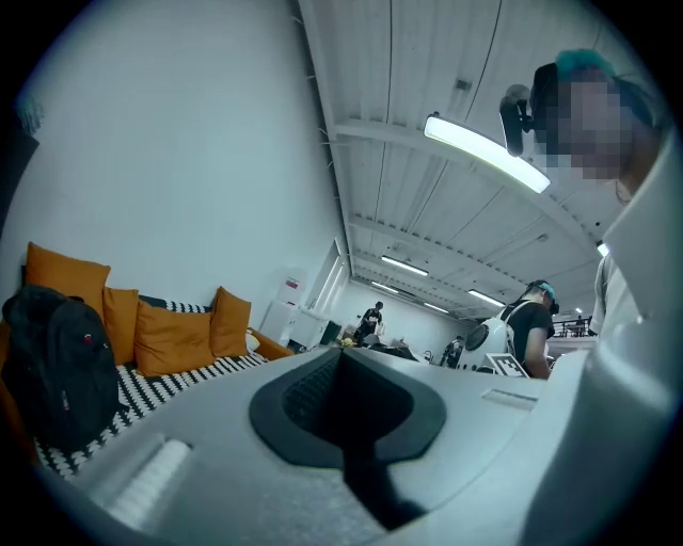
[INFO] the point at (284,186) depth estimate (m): 1.6
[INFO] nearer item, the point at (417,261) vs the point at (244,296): point at (244,296)
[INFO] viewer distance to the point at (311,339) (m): 2.9
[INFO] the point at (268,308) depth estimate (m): 2.1
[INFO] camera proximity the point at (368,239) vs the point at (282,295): point at (282,295)
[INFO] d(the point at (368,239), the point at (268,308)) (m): 3.2
